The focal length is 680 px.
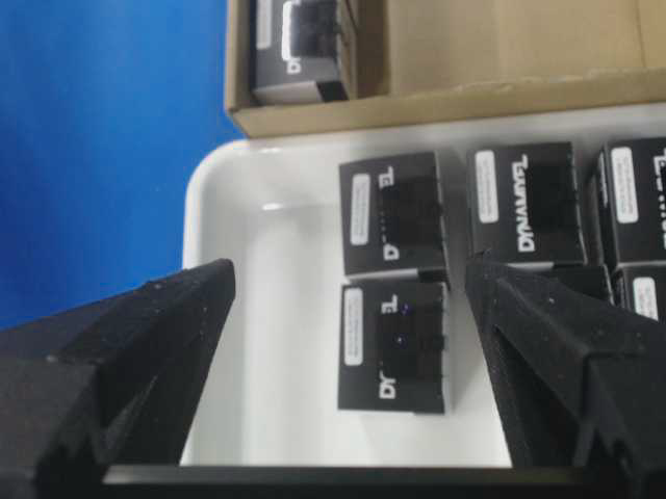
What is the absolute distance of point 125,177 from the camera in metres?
0.418

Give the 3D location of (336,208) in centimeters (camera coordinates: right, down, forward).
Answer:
(0.4, -2.9, 38.0)

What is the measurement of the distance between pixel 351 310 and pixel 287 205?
0.327 ft

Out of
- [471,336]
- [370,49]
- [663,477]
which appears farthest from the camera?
[370,49]

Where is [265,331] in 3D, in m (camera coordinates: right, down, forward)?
(-0.034, 0.039, 0.370)

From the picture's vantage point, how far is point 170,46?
0.434 meters

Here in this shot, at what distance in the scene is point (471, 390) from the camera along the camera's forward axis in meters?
0.338

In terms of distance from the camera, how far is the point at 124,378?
98 millimetres

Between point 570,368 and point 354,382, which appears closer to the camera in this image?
point 570,368

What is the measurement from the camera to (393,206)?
31.7 centimetres

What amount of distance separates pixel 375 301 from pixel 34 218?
0.787 ft

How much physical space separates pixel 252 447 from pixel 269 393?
0.029m

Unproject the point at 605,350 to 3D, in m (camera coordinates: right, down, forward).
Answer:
(0.038, 0.013, 0.093)

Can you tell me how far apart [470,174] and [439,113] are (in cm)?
3.8

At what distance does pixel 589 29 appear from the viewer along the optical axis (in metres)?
0.378

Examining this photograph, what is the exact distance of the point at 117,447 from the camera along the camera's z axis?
116 millimetres

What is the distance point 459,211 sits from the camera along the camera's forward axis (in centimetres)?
35.3

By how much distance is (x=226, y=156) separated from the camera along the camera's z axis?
35.8cm

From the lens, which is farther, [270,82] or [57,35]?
[57,35]

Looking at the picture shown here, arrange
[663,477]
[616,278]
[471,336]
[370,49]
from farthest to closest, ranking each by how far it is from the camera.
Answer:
[370,49]
[471,336]
[616,278]
[663,477]

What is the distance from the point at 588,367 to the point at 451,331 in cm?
24.6

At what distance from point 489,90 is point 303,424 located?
191 millimetres
